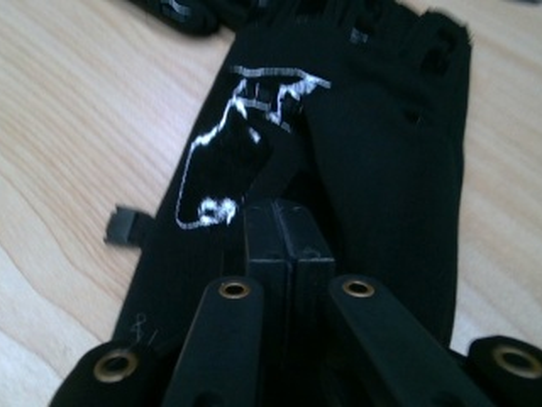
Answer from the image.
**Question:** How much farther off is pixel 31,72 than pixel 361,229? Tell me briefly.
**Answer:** I'd say 2 inches.

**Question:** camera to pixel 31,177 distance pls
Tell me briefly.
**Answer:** It's 5 inches away.

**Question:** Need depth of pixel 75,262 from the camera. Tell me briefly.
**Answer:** About 5 inches.

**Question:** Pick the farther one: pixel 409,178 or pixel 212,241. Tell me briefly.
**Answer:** Pixel 409,178 is further.

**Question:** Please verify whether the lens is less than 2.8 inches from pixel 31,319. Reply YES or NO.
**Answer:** NO

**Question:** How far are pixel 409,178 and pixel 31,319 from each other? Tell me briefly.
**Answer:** They're about 5 inches apart.

